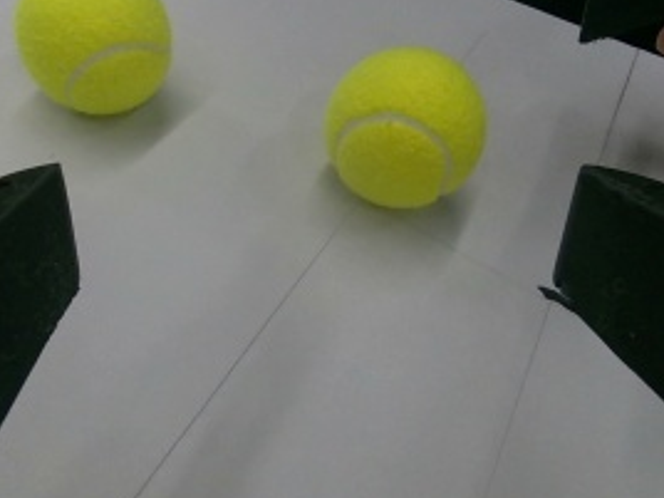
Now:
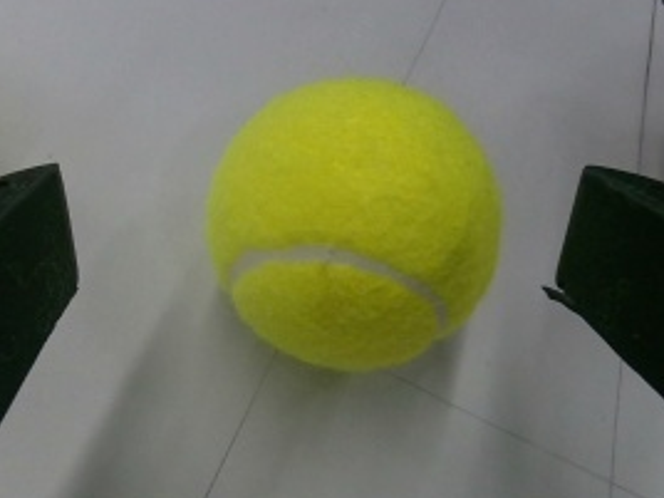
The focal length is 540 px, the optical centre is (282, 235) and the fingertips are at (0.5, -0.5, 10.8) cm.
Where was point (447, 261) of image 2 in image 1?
[451, 126]
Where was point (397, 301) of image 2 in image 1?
[425, 143]
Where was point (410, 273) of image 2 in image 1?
[432, 129]
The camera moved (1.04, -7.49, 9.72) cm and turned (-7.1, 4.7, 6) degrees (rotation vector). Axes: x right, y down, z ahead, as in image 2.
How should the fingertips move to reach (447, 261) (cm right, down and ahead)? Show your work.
Same point in image 1: (451, 126)
Lens distortion: small
With the camera's turn undone = (451, 126) rotated by (7.1, -4.7, -6) degrees = (393, 42)
Parallax in y = 42 - 261 = -219 px
Pixels from centre = 42 - 235 = -193 px
Depth = (focal length * move down - pixels from centre * move ahead) / parallax = (540 * (-7.49) - (-193) * 9.72) / (-219) = (-4044.6 - (-1875.96)) / (-219) = -2168.64 / (-219) = 9.9 cm
Right of the camera = (x - centre x) * depth / focal length = (447 - 282) * 9.9 / 540 = 3.0 cm
Down from the camera = (y - centre y) * depth / focal length = (261 - 235) * 9.9 / 540 = 0.5 cm
From the fingertips = (right, down, depth) - fingertips = (3.0, 0.5, 9.9) - (0.5, -0.5, 10.8) = (2.5, 1.0, -0.9) cm
Between the fingers? maybe
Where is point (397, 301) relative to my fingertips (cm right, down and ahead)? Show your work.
Same point in image 1: (425, 143)
Lens distortion: small
With the camera's turn undone = (425, 143) rotated by (7.1, -4.7, -6) degrees = (368, 62)
Parallax in y = 62 - 301 = -239 px
Pixels from centre = 62 - 235 = -173 px
Depth = (focal length * move down - pixels from centre * move ahead) / parallax = (540 * (-7.49) - (-173) * 9.72) / (-239) = (-4044.6 - (-1681.56)) / (-239) = -2363.04 / (-239) = 9.9 cm
Right of the camera = (x - centre x) * depth / focal length = (397 - 282) * 9.9 / 540 = 2.1 cm
Down from the camera = (y - centre y) * depth / focal length = (301 - 235) * 9.9 / 540 = 1.2 cm
From the fingertips = (right, down, depth) - fingertips = (2.1, 1.2, 9.9) - (0.5, -0.5, 10.8) = (1.6, 1.7, -0.9) cm
Between the fingers? maybe
